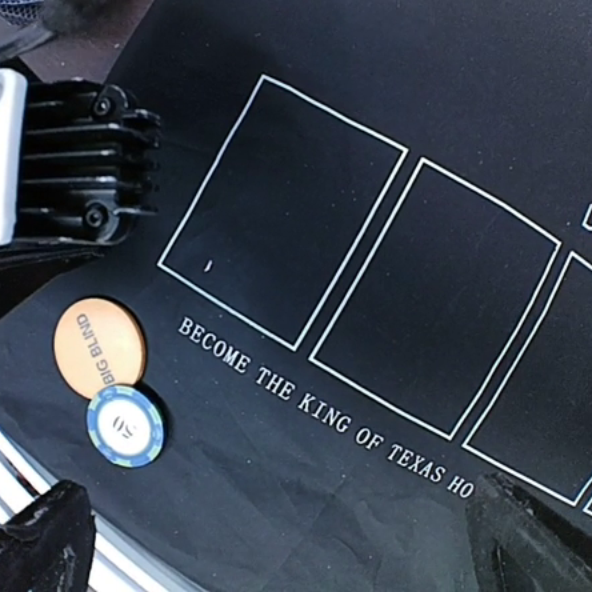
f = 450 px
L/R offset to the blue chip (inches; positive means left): +2.7
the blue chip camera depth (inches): 7.5
